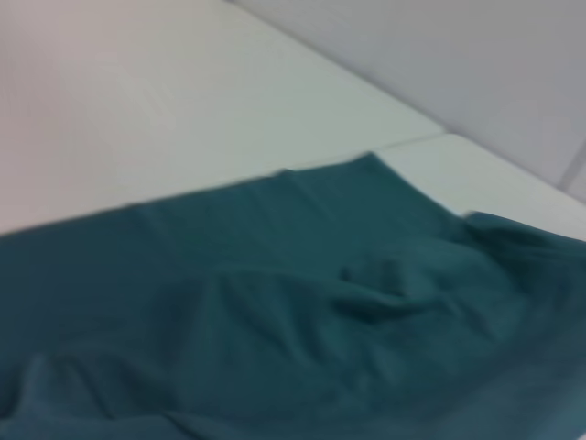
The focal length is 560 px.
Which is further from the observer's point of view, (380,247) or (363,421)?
(380,247)

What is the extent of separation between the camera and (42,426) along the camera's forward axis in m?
0.30

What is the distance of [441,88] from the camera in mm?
918

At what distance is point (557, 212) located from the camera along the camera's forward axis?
2.527 ft

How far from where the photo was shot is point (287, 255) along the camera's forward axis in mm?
494

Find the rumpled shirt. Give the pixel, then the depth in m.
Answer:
(275, 321), 0.417 m

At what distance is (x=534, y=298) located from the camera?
0.54 meters

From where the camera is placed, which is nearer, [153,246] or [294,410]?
[294,410]

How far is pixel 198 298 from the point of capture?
0.41 metres

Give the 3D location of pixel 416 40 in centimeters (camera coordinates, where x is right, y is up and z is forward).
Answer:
(21.3, 30.3, 93.1)

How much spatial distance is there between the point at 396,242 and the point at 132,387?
1.046 feet

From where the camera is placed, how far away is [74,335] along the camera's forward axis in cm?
35.1

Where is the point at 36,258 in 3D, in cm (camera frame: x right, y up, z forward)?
(-17.9, -2.5, 40.1)

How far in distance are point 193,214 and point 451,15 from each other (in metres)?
0.60

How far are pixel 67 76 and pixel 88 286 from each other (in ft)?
1.25

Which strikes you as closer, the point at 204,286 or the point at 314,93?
the point at 204,286

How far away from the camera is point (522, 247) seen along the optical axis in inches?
22.91

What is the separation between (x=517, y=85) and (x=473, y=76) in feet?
0.23
